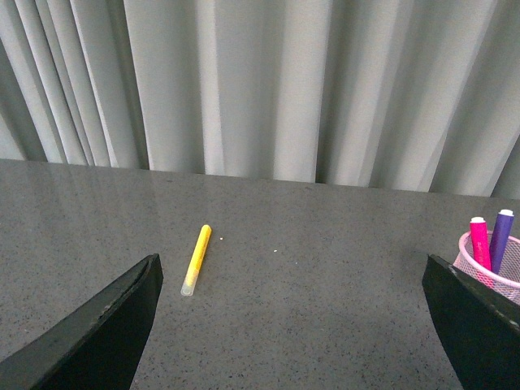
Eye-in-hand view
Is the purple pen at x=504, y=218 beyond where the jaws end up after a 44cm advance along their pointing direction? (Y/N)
N
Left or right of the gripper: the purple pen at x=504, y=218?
right
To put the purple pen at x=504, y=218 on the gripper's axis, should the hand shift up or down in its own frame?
down
